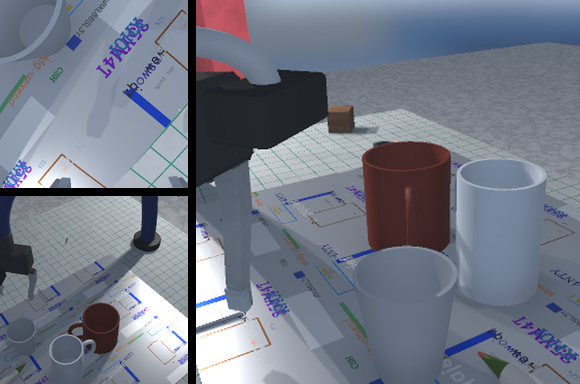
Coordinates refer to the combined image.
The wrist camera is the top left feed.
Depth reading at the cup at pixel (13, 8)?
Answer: 6.5 inches.
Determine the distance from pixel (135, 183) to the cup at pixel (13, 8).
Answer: 7.1 inches.
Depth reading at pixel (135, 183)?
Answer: 7.5 inches.
